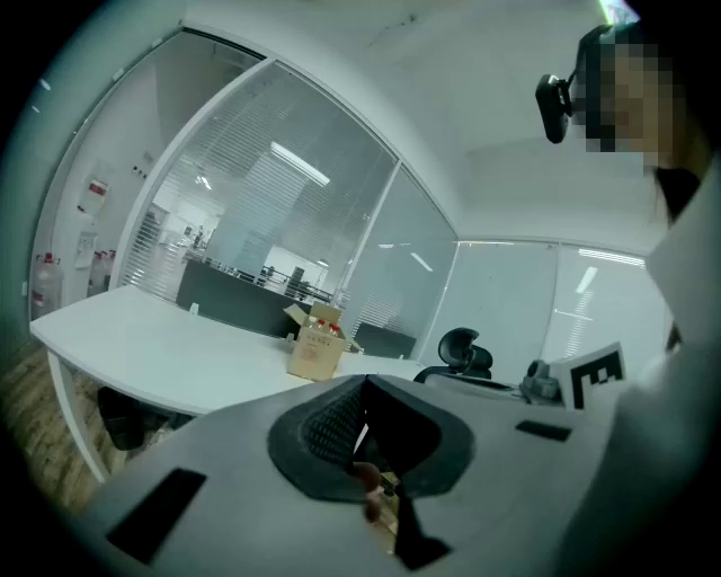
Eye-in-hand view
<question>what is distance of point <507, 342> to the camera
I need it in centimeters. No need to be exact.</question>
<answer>125</answer>
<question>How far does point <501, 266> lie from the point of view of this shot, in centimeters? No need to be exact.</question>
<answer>151</answer>
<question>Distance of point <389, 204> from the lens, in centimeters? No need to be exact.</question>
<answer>127</answer>
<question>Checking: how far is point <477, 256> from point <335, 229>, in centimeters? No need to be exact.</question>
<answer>168</answer>
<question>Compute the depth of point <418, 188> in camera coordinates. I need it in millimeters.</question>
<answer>1438</answer>
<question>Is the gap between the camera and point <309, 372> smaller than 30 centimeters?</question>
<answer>No</answer>
